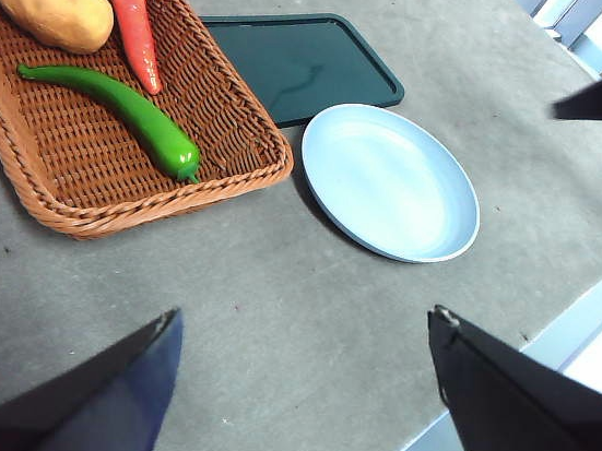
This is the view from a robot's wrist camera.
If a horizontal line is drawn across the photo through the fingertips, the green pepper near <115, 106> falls above it.
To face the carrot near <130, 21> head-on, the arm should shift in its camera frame up.
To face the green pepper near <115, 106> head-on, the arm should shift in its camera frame up.
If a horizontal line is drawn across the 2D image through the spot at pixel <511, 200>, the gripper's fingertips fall below it.
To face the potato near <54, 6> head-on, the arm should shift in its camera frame up.
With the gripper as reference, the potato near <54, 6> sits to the left.
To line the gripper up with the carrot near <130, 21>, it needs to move 15.4 centimeters to the left.
